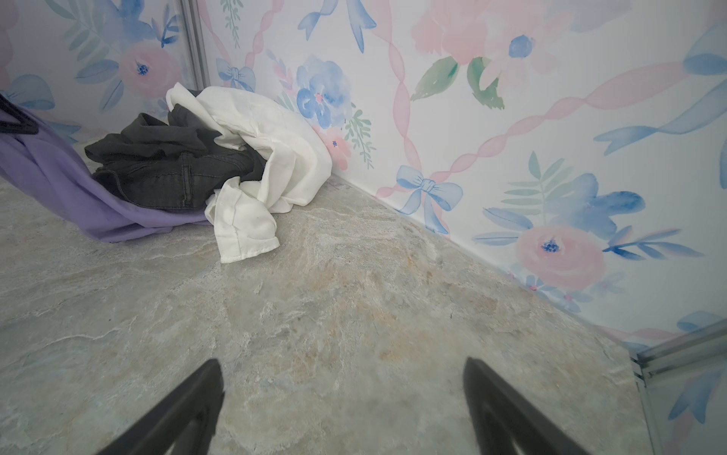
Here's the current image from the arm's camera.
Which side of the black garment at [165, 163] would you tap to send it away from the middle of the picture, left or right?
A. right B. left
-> A.
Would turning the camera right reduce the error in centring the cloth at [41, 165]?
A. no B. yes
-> A.
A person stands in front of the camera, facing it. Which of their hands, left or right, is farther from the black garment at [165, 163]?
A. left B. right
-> A.
